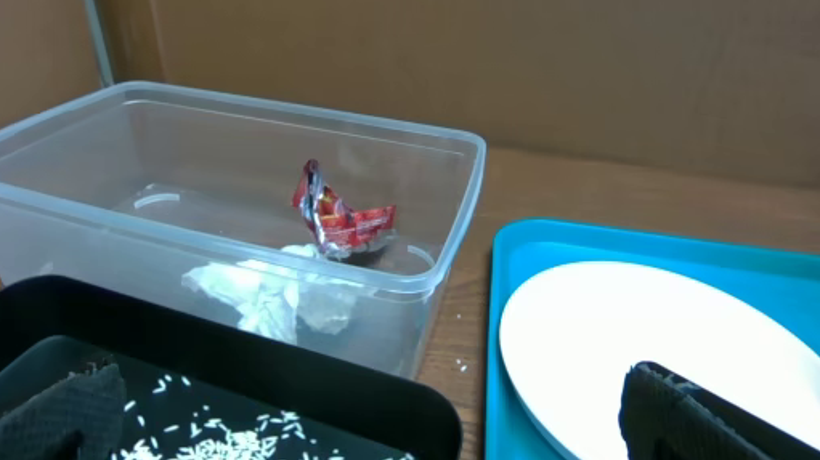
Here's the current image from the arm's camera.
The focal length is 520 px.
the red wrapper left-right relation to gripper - Left
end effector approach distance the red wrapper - 9.0 in
